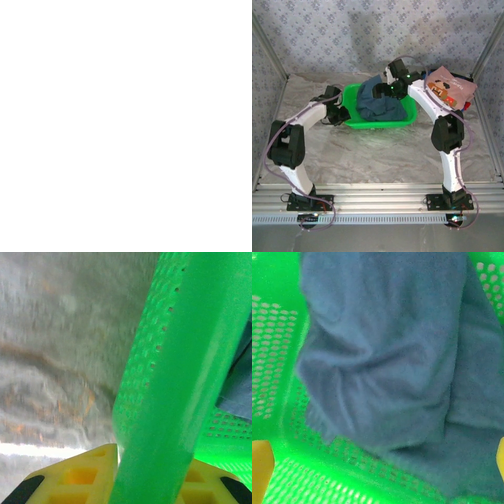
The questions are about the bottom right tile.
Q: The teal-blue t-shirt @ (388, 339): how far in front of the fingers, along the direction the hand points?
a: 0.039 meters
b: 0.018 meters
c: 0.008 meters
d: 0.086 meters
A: d
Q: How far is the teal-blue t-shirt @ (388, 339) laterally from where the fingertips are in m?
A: 0.003 meters to the right.
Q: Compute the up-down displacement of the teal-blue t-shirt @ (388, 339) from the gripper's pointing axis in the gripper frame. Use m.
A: 0.017 meters up.
